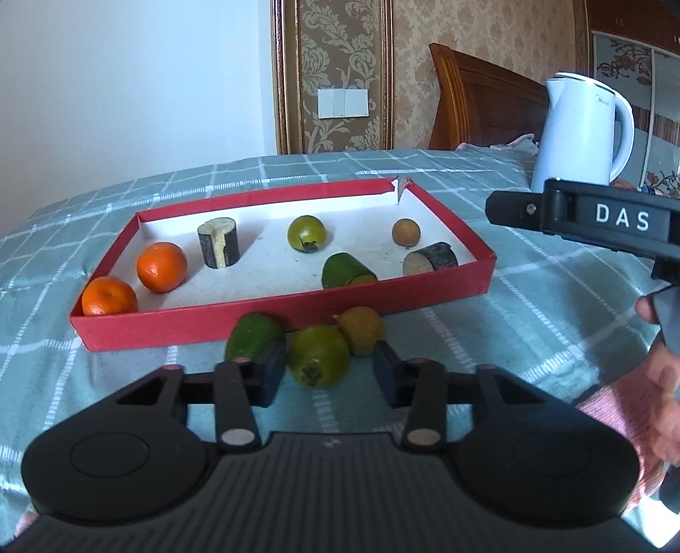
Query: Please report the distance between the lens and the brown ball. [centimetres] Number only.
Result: 27.8
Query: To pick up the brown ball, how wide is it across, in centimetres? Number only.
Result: 2.7
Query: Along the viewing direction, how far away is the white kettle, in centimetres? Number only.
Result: 33.8
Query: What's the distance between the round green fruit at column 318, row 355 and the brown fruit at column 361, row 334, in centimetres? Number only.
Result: 3.3
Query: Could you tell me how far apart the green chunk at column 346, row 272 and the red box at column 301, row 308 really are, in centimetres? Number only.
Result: 4.0
